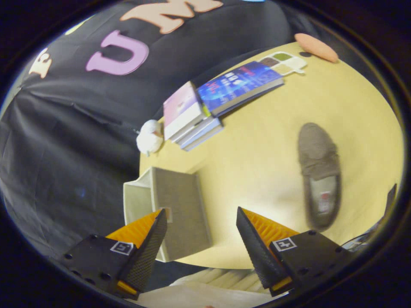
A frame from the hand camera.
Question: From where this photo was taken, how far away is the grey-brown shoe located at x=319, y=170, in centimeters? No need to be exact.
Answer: 17 cm

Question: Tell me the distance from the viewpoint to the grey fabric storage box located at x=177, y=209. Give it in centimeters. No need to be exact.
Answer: 30 cm

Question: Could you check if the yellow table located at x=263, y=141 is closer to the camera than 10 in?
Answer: No

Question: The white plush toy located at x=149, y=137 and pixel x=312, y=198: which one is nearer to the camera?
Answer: Pixel x=312, y=198

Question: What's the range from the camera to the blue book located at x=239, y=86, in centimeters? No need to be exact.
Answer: 38 cm

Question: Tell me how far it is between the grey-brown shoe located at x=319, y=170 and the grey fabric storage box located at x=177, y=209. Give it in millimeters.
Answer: 305 mm

